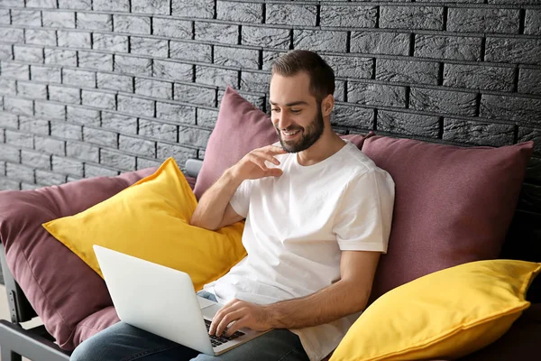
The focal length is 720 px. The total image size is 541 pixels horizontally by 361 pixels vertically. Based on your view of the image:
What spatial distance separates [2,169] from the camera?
3752mm

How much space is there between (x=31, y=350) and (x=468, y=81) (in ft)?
5.05

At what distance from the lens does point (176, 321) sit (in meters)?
1.64

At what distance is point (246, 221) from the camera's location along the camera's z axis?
7.02 feet

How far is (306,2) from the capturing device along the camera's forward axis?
2.45m

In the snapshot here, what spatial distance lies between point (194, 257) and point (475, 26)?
3.48 ft

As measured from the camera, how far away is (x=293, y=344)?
68.9 inches

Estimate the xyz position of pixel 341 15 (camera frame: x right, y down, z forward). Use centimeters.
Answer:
(23, -54, 236)

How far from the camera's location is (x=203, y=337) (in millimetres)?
1602

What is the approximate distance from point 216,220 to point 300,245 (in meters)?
0.37

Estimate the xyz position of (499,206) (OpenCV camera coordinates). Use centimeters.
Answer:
(56, 6, 176)

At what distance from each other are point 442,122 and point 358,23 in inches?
17.0

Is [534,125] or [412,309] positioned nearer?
[412,309]

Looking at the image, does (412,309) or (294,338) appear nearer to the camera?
(412,309)

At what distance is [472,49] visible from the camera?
2.07 metres

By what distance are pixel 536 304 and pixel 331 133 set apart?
699mm

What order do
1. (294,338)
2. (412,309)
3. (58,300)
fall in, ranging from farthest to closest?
(58,300) > (294,338) > (412,309)

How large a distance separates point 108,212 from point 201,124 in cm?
77

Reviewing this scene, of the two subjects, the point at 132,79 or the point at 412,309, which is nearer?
the point at 412,309

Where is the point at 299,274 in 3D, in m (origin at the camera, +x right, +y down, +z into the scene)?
(0.08, 0.25, 1.90)

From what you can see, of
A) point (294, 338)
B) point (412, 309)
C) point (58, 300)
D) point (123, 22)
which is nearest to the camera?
point (412, 309)

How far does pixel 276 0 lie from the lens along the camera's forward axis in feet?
8.33

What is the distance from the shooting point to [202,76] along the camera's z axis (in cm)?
282
